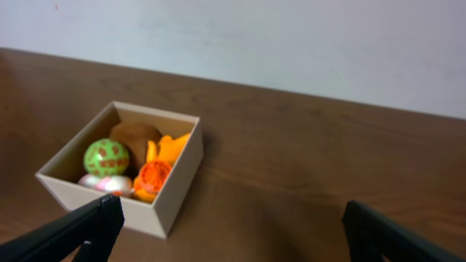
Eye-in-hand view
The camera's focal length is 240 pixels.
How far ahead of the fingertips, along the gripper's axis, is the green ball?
about 9.7 inches
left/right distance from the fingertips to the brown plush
7.1 inches to the left
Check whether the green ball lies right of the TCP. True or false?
false
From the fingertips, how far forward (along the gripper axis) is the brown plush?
about 12.2 inches
